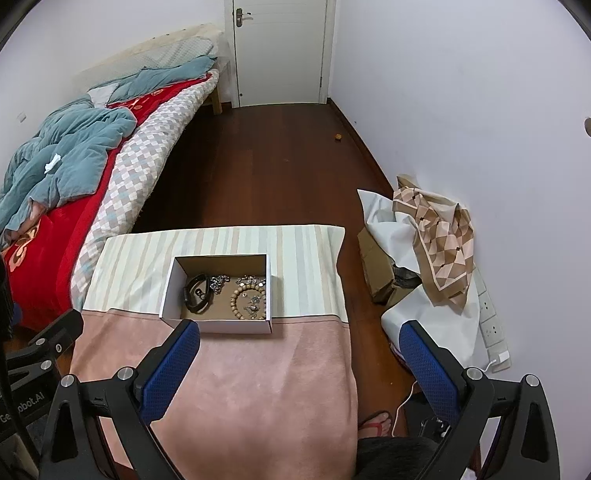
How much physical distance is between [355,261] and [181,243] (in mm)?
745

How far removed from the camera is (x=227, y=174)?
1.385m

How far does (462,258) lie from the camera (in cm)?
62.0

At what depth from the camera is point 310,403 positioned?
32.0 cm

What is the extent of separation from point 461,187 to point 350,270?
1.869 feet

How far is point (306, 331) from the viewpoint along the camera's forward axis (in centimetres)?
39.8

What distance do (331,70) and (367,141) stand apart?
3.508ft

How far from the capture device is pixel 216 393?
1.059 ft

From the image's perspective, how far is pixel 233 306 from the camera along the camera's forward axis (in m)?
0.417

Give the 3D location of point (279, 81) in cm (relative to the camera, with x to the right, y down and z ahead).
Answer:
(-15.7, -152.3, 193.8)

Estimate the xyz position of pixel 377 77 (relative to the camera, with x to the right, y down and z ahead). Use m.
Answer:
(0.471, -0.958, 1.115)

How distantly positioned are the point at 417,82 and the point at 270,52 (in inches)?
60.90

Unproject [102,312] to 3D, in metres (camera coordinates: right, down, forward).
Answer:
(-0.432, 0.152, 0.389)

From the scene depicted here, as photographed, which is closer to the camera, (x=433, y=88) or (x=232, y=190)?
(x=433, y=88)

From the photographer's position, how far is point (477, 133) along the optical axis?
0.544 metres

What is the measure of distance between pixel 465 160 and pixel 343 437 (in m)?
0.848

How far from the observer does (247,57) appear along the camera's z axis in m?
1.687

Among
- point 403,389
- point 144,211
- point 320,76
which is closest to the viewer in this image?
point 403,389

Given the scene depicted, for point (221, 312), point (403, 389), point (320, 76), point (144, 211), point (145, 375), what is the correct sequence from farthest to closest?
point (320, 76) > point (144, 211) > point (403, 389) > point (221, 312) > point (145, 375)

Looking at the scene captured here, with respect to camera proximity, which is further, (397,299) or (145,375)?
(397,299)

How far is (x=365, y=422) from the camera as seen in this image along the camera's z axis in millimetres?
610

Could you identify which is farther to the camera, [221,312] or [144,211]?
[144,211]

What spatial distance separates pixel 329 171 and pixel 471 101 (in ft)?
3.180
